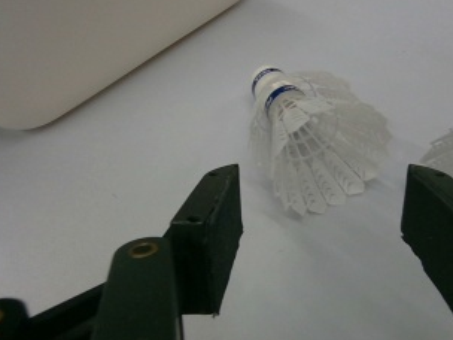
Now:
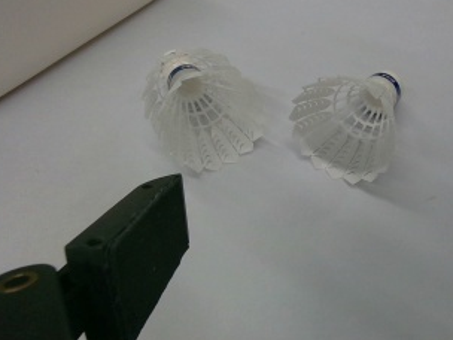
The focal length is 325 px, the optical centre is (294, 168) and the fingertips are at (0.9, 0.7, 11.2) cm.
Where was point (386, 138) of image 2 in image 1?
out of view
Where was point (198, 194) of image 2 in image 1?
[300, 239]
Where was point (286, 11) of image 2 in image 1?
[384, 26]
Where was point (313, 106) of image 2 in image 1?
[446, 146]
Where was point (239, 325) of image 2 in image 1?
out of view
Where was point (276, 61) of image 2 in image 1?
[381, 85]
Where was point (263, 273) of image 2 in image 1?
out of view
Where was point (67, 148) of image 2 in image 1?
[146, 171]
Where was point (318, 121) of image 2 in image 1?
[447, 163]
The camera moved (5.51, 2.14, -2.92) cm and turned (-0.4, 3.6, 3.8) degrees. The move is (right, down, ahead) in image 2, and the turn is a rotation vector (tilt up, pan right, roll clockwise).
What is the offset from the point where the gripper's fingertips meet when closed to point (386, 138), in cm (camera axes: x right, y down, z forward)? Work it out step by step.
Same point in image 1: out of view, so can't triangulate
Depth by eye ≈ 19.4 cm
Right of the camera = (x - centre x) × depth / focal length = (386 - 294) × 19.4 / 325 = 5.5 cm
Down from the camera = (y - centre y) × depth / focal length = (138 - 168) × 19.4 / 325 = -1.8 cm
Offset = (right, down, depth) - fingertips = (5.5, -1.8, 19.4) - (0.9, 0.7, 11.2) = (4.6, -2.5, 8.2) cm
Is that point where the fingertips would close? no
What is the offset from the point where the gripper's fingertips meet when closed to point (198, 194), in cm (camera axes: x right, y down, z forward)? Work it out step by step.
Same point in image 1: (300, 239)
Lens distortion: small
With the camera's turn undone = (300, 239) rotated by (0.4, -3.6, -3.8) degrees = (284, 237)
Disparity in x = 284 - 198 = 86 px
Pixels from centre = 284 - 294 = -10 px
Depth = (focal length × move right - pixels from centre × move ahead) / disparity = (325 × 5.51 - (-10) × (-2.92)) / 86 = (1790.75 - 29.2) / 86 = 1761.55 / 86 = 20.5 cm
Right of the camera = (x - centre x) × depth / focal length = (198 - 294) × 20.5 / 325 = -6.1 cm
Down from the camera = (y - centre y) × depth / focal length = (194 - 168) × 20.5 / 325 = 1.6 cm
Offset = (right, down, depth) - fingertips = (-6.1, 1.6, 20.5) - (0.9, 0.7, 11.2) = (-7.0, 0.9, 9.3) cm
Is that point where the fingertips would close? no
